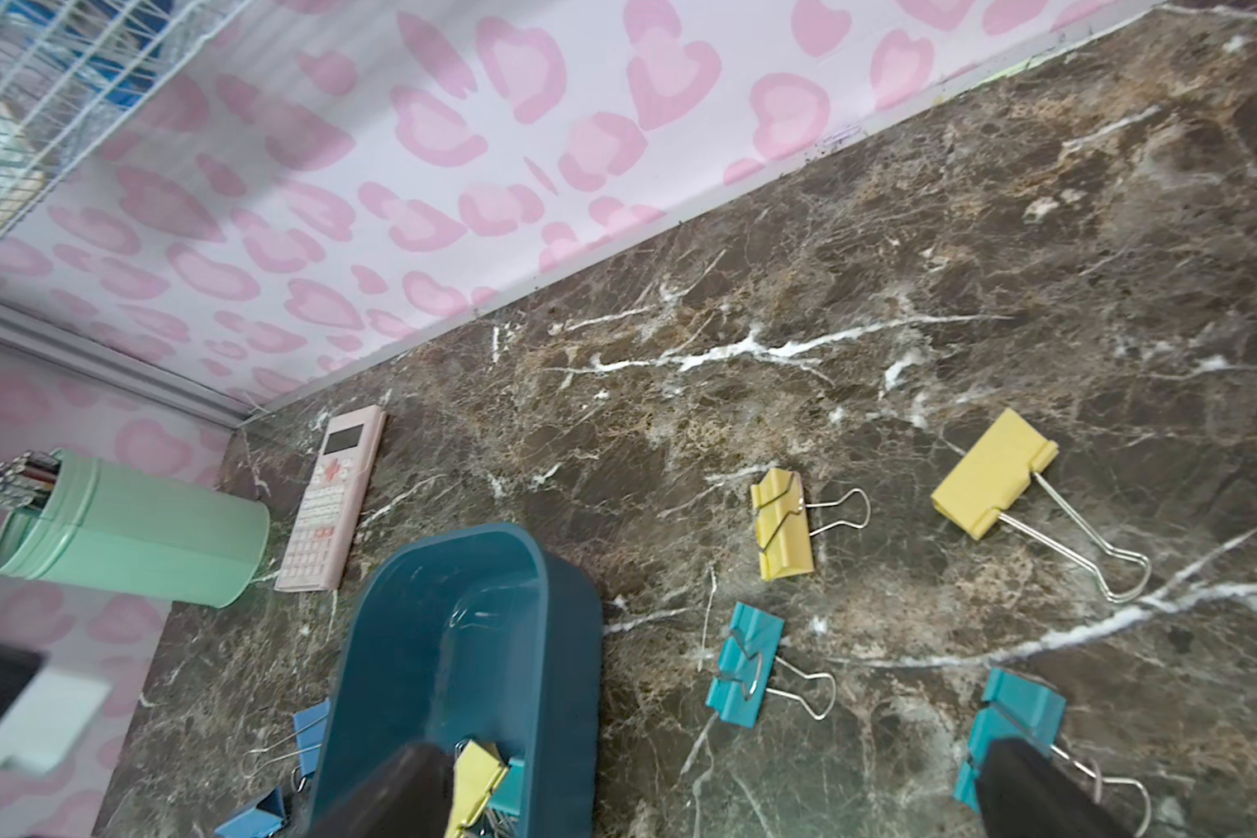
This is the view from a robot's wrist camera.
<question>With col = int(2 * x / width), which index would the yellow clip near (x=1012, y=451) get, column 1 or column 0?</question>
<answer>Column 1</answer>
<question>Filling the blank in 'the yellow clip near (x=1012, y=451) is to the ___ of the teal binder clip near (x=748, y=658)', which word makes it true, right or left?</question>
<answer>Right</answer>
